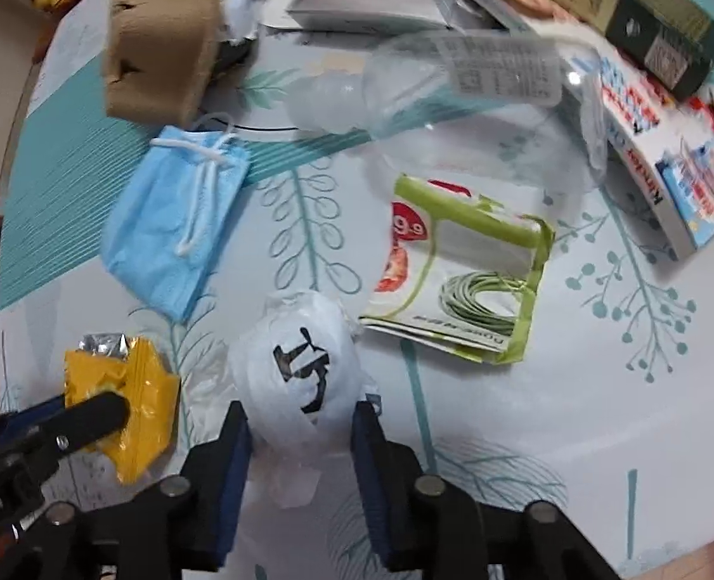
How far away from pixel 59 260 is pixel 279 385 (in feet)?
0.716

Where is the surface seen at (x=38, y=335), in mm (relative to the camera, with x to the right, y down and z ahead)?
(-227, 30, 209)

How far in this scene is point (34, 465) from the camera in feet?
0.256

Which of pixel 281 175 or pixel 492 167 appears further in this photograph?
pixel 281 175

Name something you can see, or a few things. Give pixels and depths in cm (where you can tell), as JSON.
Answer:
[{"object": "brown pulp carton", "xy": [160, 52], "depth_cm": 13.8}, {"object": "blue face mask", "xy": [179, 217], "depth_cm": 16.1}, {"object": "green-and-white packet", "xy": [470, 268], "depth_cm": 14.1}, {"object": "crumpled white plastic bag", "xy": [299, 363], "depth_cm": 11.1}, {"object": "clear plastic bottle", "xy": [439, 78]}]

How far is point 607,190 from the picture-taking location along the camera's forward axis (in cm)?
13.5

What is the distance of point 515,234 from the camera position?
0.389 feet

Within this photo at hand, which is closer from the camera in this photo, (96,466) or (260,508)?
(260,508)

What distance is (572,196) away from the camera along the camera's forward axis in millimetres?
139

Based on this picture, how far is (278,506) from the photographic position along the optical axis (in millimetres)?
146

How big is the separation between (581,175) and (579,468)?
0.115 meters

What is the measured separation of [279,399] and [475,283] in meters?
0.081

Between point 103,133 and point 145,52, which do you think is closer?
point 145,52

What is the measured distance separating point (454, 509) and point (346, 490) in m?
0.087

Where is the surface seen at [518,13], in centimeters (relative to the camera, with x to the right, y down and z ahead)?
(7.4, -11.7, 12.5)

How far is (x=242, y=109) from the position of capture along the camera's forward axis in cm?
18.9

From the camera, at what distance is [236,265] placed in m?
0.171

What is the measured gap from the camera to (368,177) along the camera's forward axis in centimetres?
16.2
